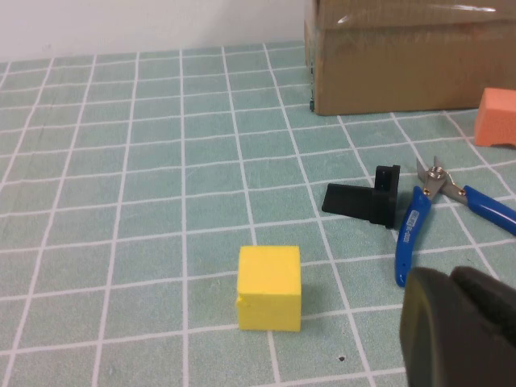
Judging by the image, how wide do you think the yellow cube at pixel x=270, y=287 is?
3.4cm
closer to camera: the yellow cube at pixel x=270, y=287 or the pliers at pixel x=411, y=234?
the yellow cube
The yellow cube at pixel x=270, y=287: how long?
4.8cm
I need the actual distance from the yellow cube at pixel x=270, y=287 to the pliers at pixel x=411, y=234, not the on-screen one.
11.6cm
